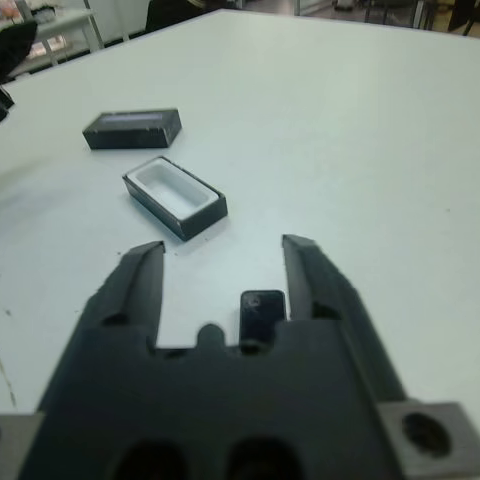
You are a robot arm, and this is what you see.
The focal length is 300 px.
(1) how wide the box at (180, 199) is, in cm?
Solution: ~5.3 centimetres
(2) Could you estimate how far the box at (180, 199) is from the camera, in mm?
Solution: ~288 millimetres
